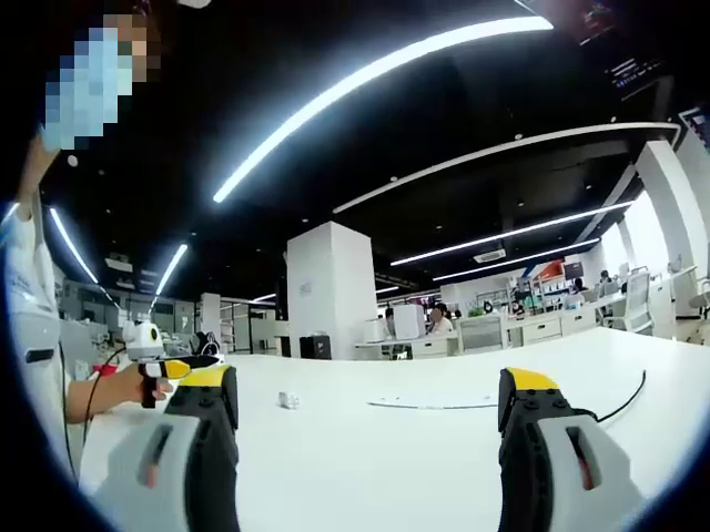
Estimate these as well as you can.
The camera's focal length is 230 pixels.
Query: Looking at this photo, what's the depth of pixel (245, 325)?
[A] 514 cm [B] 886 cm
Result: [A]
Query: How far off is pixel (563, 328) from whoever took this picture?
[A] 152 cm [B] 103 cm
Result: [A]
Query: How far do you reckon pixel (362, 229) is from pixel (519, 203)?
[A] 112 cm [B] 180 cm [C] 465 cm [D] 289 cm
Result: [D]
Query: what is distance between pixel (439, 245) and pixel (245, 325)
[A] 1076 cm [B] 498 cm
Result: [B]
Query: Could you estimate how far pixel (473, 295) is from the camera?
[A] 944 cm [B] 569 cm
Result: [B]
